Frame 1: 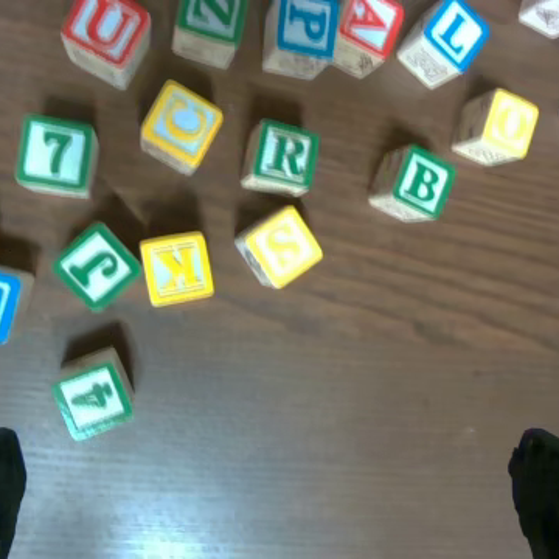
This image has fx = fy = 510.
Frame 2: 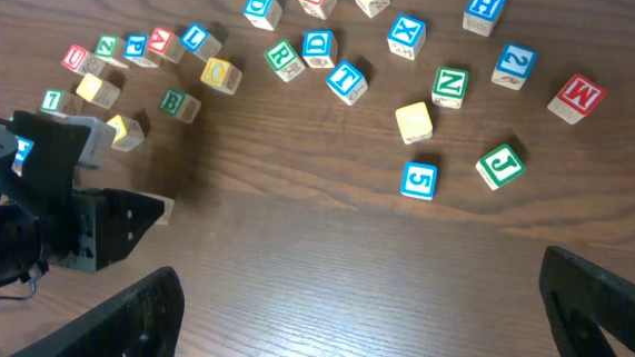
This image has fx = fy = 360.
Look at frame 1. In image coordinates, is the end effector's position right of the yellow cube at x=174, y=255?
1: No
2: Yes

2

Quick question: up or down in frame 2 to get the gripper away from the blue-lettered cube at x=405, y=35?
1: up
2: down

2

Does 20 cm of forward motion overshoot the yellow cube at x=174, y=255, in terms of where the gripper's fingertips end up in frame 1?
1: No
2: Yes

2

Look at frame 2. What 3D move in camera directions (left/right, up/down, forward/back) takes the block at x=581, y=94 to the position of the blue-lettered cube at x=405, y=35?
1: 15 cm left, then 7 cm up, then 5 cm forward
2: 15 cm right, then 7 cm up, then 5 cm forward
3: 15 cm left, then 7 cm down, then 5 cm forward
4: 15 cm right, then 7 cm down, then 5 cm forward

1

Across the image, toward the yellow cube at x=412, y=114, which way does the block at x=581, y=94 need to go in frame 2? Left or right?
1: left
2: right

1

